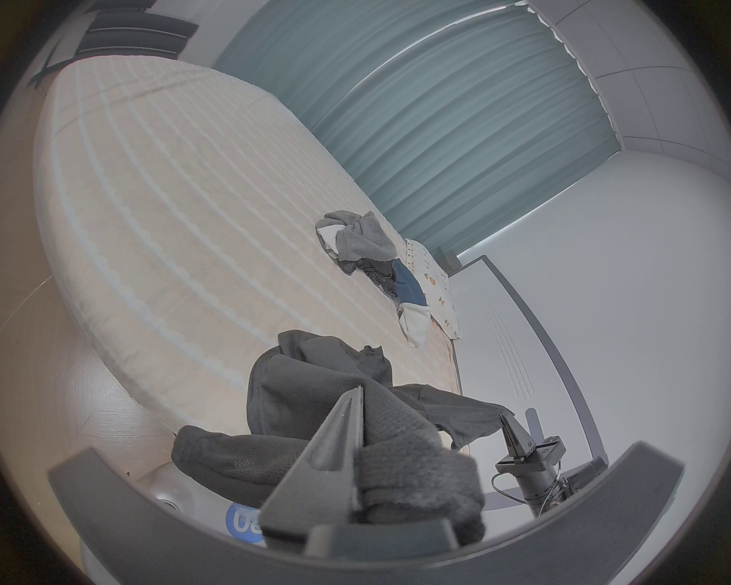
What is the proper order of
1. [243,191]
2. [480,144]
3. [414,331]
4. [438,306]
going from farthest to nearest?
[480,144], [438,306], [414,331], [243,191]

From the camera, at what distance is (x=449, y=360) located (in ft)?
2.82

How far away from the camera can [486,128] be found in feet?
3.65

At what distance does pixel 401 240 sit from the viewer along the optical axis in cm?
138.2

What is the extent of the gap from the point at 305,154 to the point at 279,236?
67.7 cm

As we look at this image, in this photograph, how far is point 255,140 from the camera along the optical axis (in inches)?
20.27

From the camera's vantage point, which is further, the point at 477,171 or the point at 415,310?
the point at 477,171

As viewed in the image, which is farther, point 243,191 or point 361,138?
point 361,138

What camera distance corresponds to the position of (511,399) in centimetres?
56.7

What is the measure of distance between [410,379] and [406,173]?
1.54 metres

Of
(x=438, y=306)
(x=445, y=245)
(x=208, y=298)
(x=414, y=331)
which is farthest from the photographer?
(x=445, y=245)

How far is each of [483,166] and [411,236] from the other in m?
0.88

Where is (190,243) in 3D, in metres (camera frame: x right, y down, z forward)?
(-0.271, -0.076, 0.240)

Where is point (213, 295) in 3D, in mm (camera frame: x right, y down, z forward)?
(-219, 5, 243)

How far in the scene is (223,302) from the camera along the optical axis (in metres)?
0.25

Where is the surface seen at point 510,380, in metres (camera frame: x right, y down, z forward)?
(0.569, 0.344, 0.622)

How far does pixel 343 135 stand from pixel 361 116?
0.21 meters

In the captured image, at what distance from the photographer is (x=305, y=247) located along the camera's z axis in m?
0.47

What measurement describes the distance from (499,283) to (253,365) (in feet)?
4.15

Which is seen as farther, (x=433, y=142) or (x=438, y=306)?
(x=433, y=142)

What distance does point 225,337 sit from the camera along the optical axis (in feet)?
0.76

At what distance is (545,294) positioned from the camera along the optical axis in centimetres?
77.4

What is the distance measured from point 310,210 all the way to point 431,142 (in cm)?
135.4
